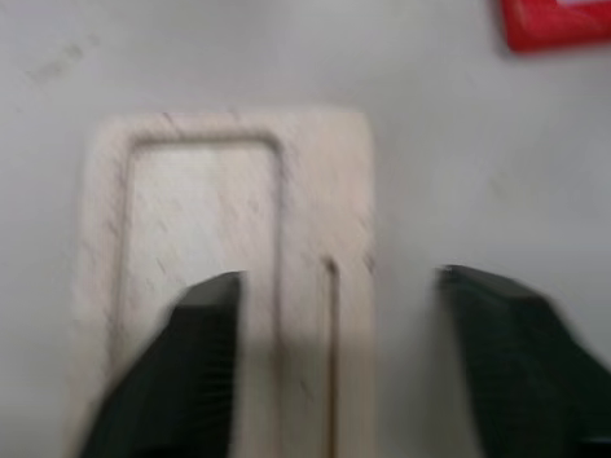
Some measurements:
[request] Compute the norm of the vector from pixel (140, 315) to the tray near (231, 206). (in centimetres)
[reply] Approximately 2.8 cm
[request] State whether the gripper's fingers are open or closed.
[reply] The fingers are open, with a clear gap between them.
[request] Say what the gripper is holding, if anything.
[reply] Nothing visible between its fingers
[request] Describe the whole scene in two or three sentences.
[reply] A pale wooden board with a grooved border and a separate straight slot lies on a light grey surface. Two dark gripper fingers reach in from the bottom of the view, and part of a red object shows in the top right corner. The picture is quite blurry.
